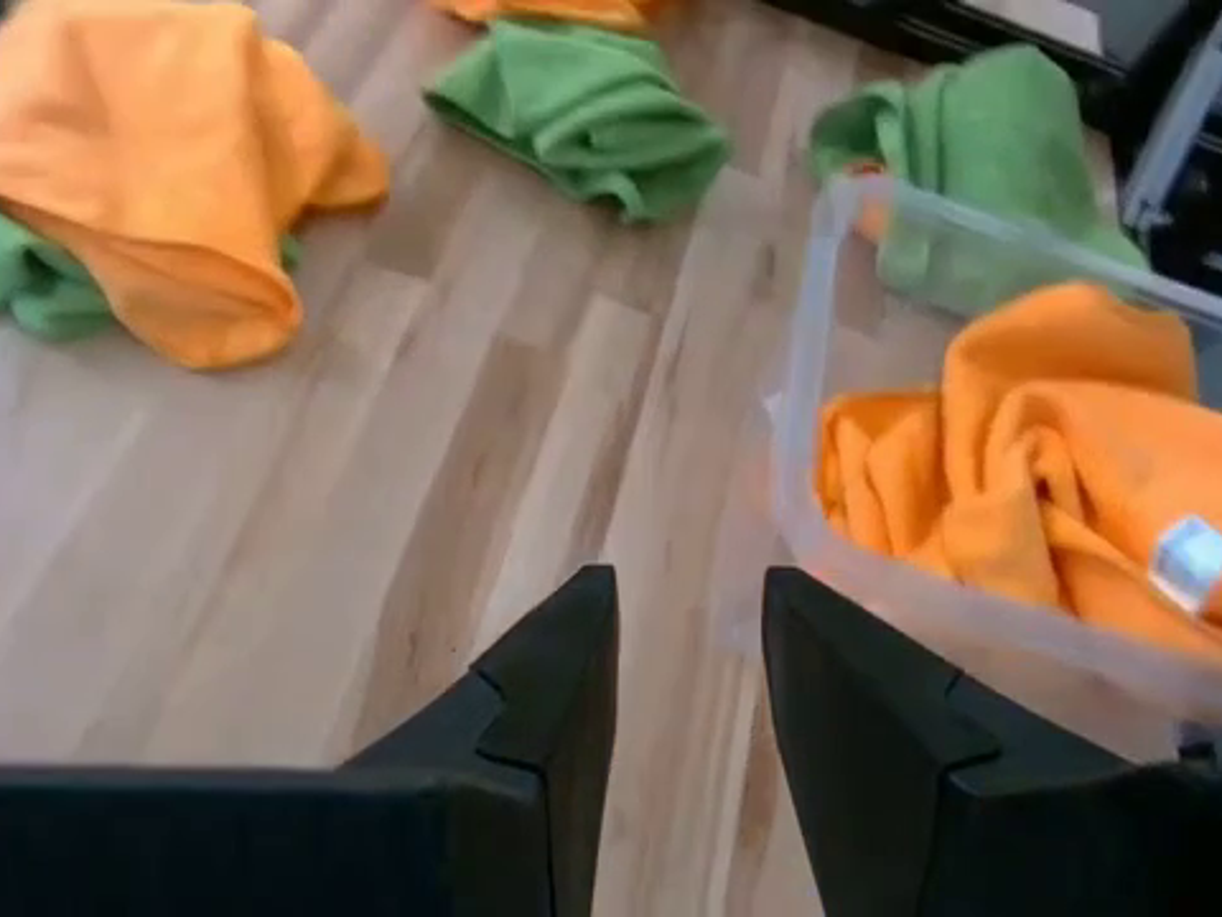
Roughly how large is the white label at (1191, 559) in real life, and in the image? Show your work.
Physical size ≈ 2.8 cm
Opposite edges: (1166, 592), (1215, 531)
Size in the image = √((1215 − 1166)² + (592 − 531)²) = 78 px
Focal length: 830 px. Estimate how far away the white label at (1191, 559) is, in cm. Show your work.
Depth = focal length × physical size / size in the image = 830 × 2.8 / 78 = 29.8 cm
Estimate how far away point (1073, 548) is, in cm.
31.1
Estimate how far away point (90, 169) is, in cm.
38.8
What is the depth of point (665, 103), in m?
0.49
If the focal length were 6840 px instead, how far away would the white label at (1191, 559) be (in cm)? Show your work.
Depth = focal length × physical size / size in the image = 6840 × 2.8 / 78 = 245.5 cm
